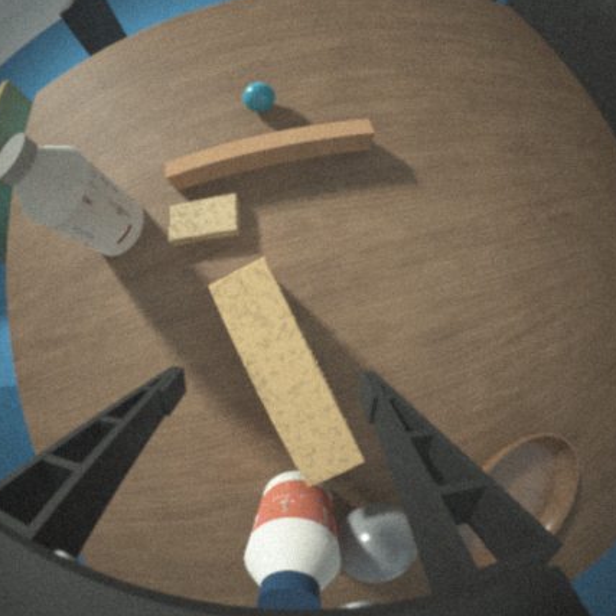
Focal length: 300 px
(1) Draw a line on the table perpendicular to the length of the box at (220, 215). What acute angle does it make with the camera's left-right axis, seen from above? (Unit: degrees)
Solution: 85
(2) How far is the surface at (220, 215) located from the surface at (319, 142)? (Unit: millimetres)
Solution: 97
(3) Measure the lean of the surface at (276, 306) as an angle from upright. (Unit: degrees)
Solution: 89
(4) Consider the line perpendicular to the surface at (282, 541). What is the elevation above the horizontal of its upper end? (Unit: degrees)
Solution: 32
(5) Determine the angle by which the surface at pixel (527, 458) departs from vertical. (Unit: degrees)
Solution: 90
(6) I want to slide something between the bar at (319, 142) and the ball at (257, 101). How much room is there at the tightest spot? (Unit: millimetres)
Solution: 41
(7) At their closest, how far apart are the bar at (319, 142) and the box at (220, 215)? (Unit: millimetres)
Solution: 21
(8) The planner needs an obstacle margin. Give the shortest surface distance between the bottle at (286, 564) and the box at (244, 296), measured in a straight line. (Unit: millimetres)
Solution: 18
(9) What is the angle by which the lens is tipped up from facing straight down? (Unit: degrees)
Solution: 7
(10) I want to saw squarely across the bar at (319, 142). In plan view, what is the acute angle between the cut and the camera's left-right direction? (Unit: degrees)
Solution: 79
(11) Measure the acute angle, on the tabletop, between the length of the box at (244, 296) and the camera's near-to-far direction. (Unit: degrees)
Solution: 25
